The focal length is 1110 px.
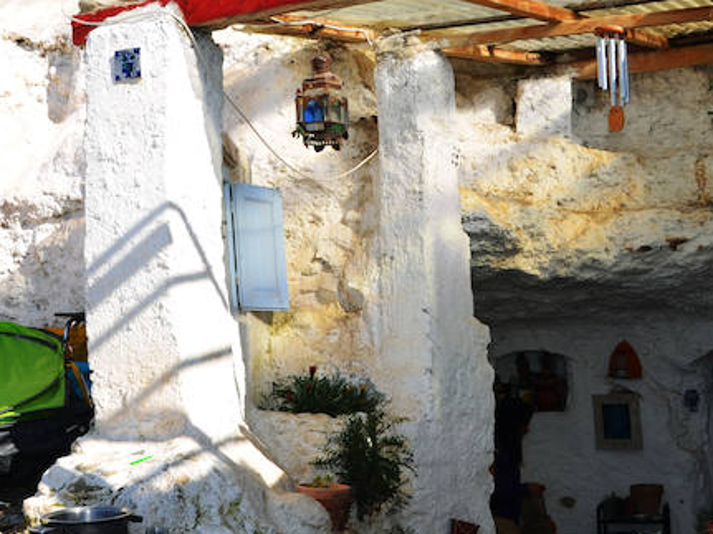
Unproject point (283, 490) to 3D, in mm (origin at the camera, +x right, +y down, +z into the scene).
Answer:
(-438, 1337, 6695)

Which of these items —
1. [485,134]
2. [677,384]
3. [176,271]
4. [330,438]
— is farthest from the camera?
[677,384]

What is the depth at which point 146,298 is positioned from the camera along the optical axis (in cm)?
657

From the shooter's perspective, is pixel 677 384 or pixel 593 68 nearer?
pixel 593 68

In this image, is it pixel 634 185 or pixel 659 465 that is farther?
pixel 659 465

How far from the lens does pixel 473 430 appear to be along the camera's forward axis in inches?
337

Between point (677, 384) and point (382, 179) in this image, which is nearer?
point (382, 179)

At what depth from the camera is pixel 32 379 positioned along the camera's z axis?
780cm

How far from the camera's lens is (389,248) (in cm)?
851

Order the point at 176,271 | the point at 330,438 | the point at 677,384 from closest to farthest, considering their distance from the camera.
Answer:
the point at 176,271 → the point at 330,438 → the point at 677,384

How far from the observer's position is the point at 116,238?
6699 mm

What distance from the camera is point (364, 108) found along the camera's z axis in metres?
8.94

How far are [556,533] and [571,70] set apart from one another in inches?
214

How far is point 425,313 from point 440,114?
1.53 m

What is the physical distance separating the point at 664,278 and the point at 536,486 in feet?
11.4

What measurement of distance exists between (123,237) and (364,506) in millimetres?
2575

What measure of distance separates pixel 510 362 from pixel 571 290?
2313mm

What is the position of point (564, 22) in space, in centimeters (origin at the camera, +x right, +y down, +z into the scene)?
(141, -166, 755)

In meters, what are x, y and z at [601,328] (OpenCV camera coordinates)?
(2.60, 0.65, 11.96)

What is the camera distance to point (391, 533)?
25.9 feet

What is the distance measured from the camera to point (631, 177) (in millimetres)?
9356

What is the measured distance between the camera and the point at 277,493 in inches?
260

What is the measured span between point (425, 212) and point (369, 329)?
3.26 feet
